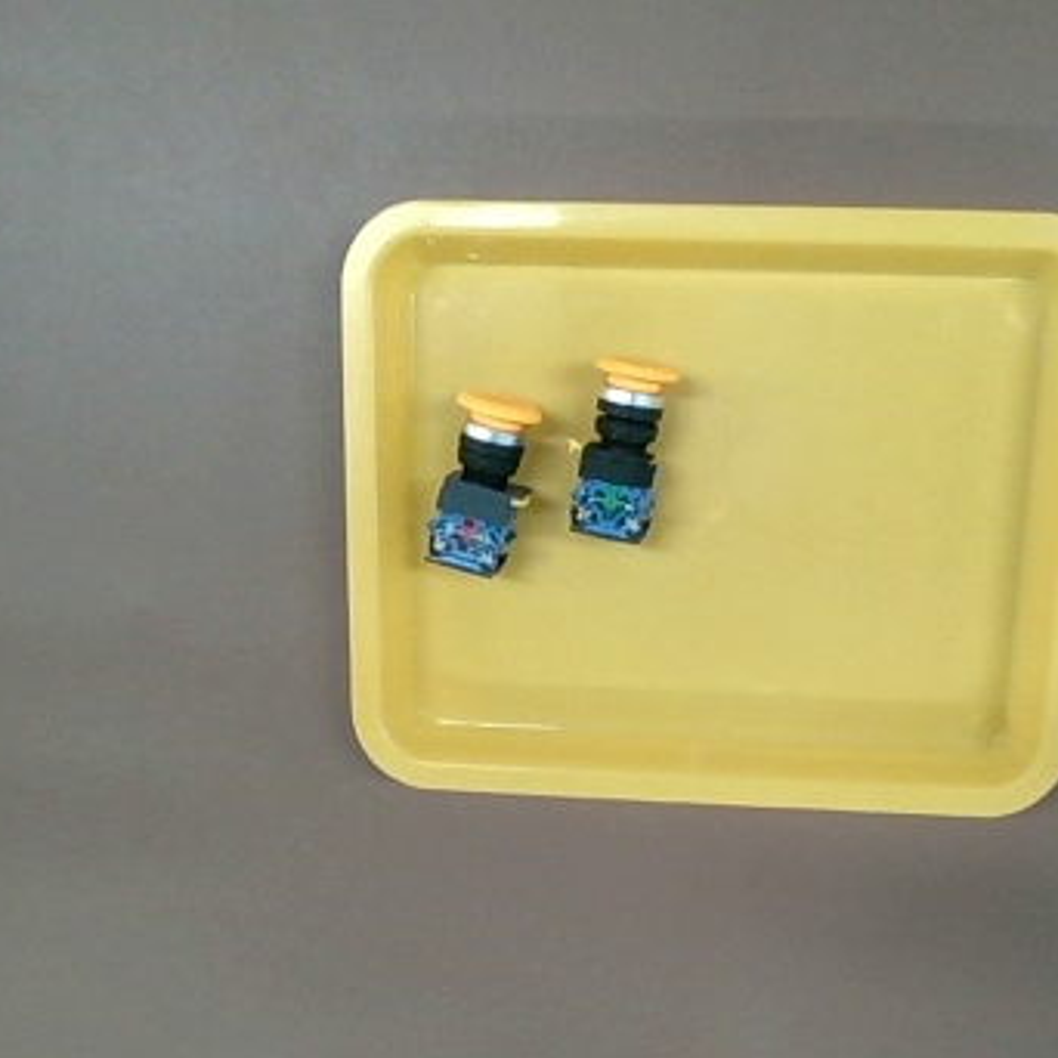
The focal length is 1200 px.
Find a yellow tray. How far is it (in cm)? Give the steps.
Location: (846, 617)
Endpoints: (721, 801), (735, 207)
Apparent span = sqrt((735 - 721)^2 + (801 - 207)^2) = 594 px
Real span: about 26.4 cm
Distance from the camera = focal length * real span / apparent span = 1200 * 26.4 / 594 = 53.3 cm
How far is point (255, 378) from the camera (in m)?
0.56
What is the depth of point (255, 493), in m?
0.57
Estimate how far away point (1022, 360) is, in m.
0.53
